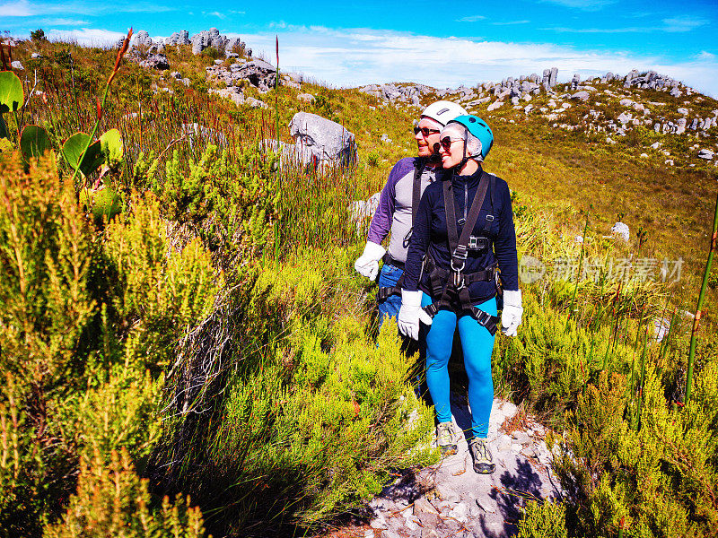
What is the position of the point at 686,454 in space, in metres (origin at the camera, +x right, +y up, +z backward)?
(1.18, -0.67, -1.29)

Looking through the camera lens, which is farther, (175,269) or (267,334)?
(267,334)

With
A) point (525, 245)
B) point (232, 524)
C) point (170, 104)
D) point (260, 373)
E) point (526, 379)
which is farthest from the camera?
point (525, 245)

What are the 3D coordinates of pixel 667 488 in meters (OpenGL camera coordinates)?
(1.11, -0.79, -1.28)

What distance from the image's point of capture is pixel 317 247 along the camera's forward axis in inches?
164

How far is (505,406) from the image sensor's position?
2990 millimetres

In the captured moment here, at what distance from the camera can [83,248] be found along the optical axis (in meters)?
0.90

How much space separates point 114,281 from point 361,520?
1.75 meters

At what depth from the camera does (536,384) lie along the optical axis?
9.34ft

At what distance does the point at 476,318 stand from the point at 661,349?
1.45 metres

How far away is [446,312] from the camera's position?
2.21 metres

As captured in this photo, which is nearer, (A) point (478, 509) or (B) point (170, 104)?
(A) point (478, 509)

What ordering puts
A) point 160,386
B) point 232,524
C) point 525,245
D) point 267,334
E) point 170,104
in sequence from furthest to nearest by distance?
point 525,245 → point 170,104 → point 267,334 → point 232,524 → point 160,386

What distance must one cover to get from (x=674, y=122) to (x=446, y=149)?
39680 mm

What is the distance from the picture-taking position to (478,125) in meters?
2.16

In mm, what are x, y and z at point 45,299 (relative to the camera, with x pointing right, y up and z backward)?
(-765, -76, -870)

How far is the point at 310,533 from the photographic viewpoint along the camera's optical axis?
1805mm

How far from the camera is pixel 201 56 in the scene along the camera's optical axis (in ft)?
62.4

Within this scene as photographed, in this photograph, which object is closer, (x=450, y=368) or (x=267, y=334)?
(x=267, y=334)

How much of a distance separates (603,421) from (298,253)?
2926 mm

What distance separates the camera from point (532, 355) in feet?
9.41

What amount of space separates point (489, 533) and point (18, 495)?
2.10 meters

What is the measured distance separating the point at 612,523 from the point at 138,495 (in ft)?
5.13
